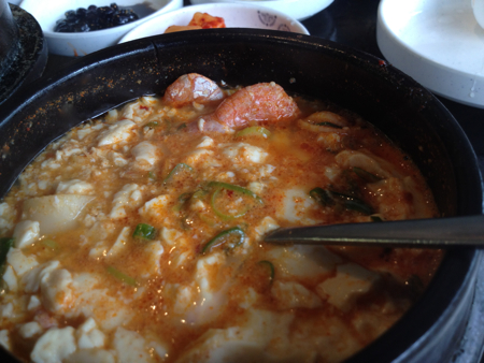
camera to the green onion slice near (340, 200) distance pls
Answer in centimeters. It's about 18.9cm away.
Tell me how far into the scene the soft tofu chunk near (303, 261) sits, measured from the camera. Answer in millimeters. 172mm or so.
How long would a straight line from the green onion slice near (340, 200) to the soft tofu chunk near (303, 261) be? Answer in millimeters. I get 28mm.
